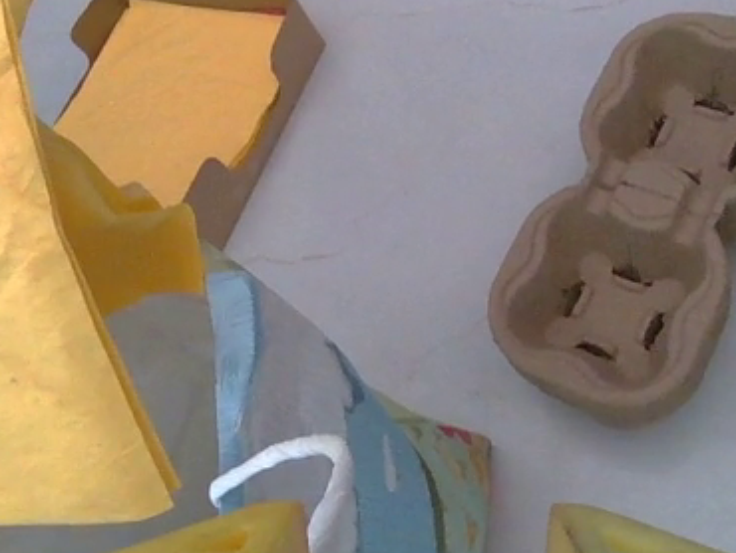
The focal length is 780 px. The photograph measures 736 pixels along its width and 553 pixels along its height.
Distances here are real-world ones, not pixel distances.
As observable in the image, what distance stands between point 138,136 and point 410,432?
0.404 m

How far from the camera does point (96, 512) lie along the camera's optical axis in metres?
0.228

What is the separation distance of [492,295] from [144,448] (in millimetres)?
217

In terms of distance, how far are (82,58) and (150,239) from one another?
58.9 centimetres

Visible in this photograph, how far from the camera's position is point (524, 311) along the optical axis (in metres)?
0.397

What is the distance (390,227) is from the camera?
533mm

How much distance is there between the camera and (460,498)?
36.8 cm

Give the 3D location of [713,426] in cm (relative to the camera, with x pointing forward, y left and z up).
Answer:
(40.2, -18.2, -7.9)

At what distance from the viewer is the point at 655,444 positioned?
1.346 ft

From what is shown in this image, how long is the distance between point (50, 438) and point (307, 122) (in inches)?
16.62

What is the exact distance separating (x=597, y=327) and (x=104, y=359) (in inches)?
11.01

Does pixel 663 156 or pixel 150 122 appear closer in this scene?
pixel 663 156

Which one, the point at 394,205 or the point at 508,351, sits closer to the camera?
the point at 508,351

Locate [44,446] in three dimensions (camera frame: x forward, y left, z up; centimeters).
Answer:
(21.7, 8.7, -4.6)

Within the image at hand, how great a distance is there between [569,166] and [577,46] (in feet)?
0.321

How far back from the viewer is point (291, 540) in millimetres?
86

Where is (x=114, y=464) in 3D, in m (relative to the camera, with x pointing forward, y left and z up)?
(0.219, 0.069, -0.051)

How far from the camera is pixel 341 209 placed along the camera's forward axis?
1.823ft

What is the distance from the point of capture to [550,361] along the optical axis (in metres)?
0.368

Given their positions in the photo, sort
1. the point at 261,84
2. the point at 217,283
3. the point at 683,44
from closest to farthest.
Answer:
1. the point at 217,283
2. the point at 683,44
3. the point at 261,84

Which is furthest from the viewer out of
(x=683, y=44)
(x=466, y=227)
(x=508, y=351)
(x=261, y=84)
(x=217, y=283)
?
(x=261, y=84)

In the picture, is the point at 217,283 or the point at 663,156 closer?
the point at 217,283

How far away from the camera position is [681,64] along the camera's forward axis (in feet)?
1.373
